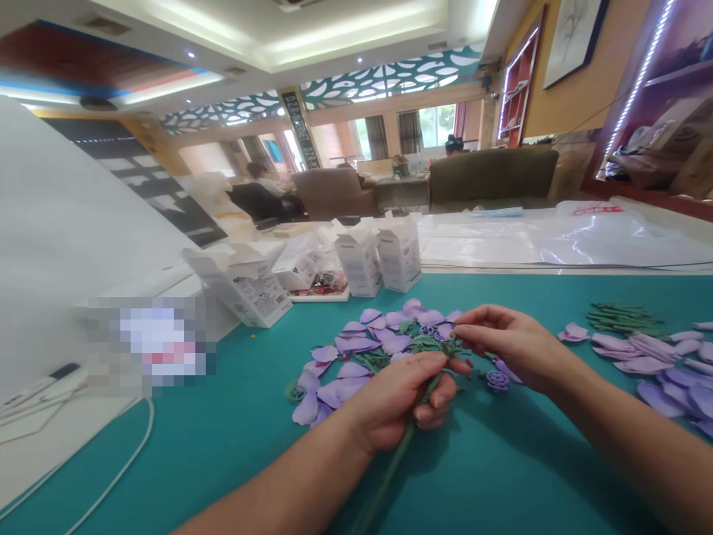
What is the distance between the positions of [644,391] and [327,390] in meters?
0.391

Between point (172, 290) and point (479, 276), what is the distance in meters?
0.654

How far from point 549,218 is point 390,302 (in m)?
0.803

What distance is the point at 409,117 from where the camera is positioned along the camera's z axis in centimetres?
511.8

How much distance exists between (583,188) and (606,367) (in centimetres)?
144.7

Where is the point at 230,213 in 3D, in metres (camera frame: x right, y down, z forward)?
(-0.509, -0.297, 1.059)

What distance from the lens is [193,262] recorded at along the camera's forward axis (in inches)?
16.78

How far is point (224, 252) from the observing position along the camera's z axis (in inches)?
19.70

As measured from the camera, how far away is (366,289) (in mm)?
522

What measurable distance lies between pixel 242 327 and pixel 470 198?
1650mm

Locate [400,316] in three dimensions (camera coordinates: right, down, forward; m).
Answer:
(0.087, 0.126, 0.438)

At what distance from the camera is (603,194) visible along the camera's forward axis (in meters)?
0.947

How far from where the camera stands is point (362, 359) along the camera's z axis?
369 mm

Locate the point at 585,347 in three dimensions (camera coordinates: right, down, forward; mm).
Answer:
(348, 162, 307)

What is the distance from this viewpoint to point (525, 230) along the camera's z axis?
0.768 meters

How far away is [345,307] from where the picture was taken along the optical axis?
1.697 feet

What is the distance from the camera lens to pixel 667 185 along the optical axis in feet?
2.025
